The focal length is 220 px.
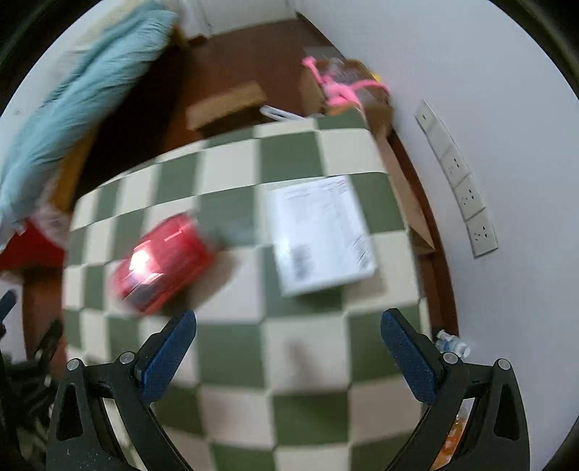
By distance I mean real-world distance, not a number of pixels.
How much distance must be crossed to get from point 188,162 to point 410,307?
0.331 metres

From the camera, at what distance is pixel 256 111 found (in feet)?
2.131

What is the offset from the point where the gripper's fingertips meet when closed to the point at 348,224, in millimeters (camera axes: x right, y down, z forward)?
(44, -53, 36)

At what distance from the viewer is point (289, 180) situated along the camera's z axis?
0.250 m

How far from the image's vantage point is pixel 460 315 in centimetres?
47.1

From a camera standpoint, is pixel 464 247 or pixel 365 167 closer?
pixel 365 167

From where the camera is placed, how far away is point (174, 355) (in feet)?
0.267

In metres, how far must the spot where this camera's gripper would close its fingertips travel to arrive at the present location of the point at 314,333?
0.090

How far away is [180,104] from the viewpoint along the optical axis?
99.0cm

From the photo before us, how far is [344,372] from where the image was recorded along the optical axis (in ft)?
0.614

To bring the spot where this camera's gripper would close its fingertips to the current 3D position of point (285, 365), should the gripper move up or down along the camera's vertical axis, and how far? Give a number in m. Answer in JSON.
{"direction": "down", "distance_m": 0.078}

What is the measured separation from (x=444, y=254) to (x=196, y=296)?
644 mm

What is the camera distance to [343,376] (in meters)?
0.186

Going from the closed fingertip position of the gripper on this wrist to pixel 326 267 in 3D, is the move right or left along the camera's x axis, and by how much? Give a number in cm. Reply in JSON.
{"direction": "right", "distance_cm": 2.6}

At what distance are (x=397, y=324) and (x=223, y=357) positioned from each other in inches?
7.11

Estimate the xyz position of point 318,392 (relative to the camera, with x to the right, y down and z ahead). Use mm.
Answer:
(30, 143, 184)

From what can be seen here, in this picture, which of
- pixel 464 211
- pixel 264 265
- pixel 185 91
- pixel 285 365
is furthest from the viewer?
pixel 185 91

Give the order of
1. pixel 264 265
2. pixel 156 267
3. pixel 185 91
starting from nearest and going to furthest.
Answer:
pixel 156 267 → pixel 264 265 → pixel 185 91

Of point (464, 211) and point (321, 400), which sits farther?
point (464, 211)

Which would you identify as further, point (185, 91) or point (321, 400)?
point (185, 91)

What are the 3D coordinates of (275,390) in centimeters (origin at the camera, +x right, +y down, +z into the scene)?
(-1.2, 14.3, 18.9)

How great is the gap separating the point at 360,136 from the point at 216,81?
1.246 meters

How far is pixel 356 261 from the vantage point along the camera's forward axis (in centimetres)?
15.8

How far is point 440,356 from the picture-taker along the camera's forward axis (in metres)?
0.064

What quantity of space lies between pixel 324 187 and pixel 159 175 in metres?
0.252

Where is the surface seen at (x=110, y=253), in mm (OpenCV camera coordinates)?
(-269, 9, 259)

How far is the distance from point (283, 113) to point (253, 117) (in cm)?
23.0
